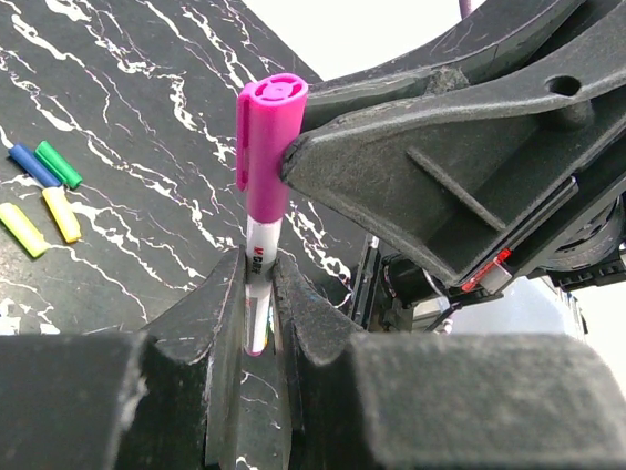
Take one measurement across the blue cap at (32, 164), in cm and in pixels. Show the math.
Physical size ≈ 3.9 cm
Edges: (14, 146), (54, 186)
Size in the image = √((54 − 14)² + (186 − 146)²) = 57 px
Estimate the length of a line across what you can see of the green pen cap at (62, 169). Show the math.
Physical size ≈ 4.1 cm
Edges: (38, 145), (78, 185)
Size in the image = √((78 − 38)² + (185 − 145)²) = 57 px
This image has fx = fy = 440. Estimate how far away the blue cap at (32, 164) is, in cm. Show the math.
Distance = focal length × physical size / size in the image = 440 × 3.9 / 57 = 30.1 cm
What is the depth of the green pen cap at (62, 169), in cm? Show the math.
Distance = focal length × physical size / size in the image = 440 × 4.1 / 57 = 31.6 cm
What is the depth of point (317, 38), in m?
0.635
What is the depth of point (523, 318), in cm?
72.9
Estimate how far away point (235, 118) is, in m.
0.495
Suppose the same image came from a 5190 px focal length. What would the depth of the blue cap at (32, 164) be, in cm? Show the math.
Distance = focal length × physical size / size in the image = 5190 × 3.9 / 57 = 355.1 cm
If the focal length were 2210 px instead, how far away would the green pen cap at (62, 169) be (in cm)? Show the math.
Distance = focal length × physical size / size in the image = 2210 × 4.1 / 57 = 159.0 cm
